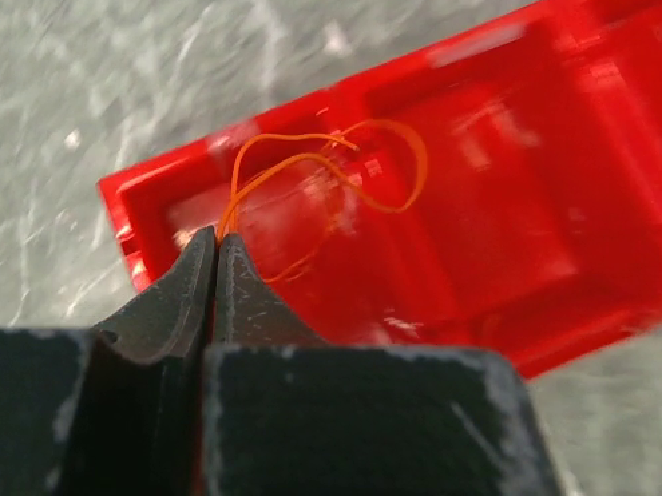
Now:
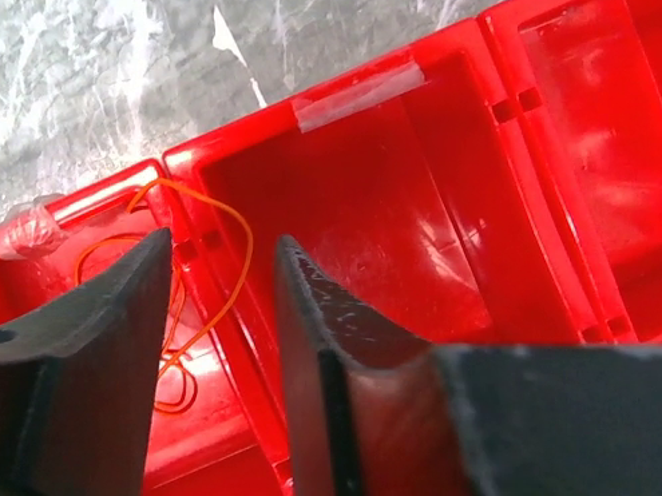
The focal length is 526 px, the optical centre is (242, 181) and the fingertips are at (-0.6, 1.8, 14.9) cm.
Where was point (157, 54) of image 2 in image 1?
[284, 53]
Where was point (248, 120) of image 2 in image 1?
[392, 62]
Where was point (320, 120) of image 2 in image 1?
[443, 61]
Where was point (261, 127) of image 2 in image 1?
[402, 66]
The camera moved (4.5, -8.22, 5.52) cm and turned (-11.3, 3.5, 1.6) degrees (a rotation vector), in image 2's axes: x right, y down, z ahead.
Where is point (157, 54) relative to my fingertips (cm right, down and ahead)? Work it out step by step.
Match in image 1: (284, 53)
Lens distortion: small
Without the rotation = (284, 53) rotated by (11.3, -3.5, -1.6) degrees = (248, -64)
Parallax in y = -64 − 54 = -118 px
Pixels from centre = -64 − 181 = -245 px
Depth = (focal length × move down − pixels from centre × move ahead) / parallax = (526 × (-8.22) − (-245) × 5.52) / (-118) = (-4323.72 − (-1352.4)) / (-118) = -2971.32 / (-118) = 25.2 cm
Right of the camera = (x − centre x) × depth / focal length = (157 − 242) × 25.2 / 526 = -4.1 cm
Down from the camera = (y − centre y) × depth / focal length = (54 − 181) × 25.2 / 526 = -6.1 cm
From the fingertips = (right, down, depth) − fingertips = (-4.1, -6.1, 25.2) − (-0.6, 1.8, 14.9) = (-3.5, -7.9, 10.3) cm
Between the fingers? no
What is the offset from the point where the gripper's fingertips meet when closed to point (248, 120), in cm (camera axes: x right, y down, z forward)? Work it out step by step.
Match in image 1: (392, 62)
Lens distortion: small
Without the rotation = (392, 62) rotated by (11.3, -3.5, -1.6) degrees = (362, -55)
Parallax in y = -55 − 120 = -175 px
Pixels from centre = -55 − 181 = -236 px
Depth = (focal length × move down − pixels from centre × move ahead) / parallax = (526 × (-8.22) − (-236) × 5.52) / (-175) = (-4323.72 − (-1302.72)) / (-175) = -3021 / (-175) = 17.3 cm
Right of the camera = (x − centre x) × depth / focal length = (248 − 242) × 17.3 / 526 = 0.2 cm
Down from the camera = (y − centre y) × depth / focal length = (120 − 181) × 17.3 / 526 = -2.0 cm
From the fingertips = (right, down, depth) − fingertips = (0.2, -2.0, 17.3) − (-0.6, 1.8, 14.9) = (0.8, -3.8, 2.4) cm
Between the fingers? no
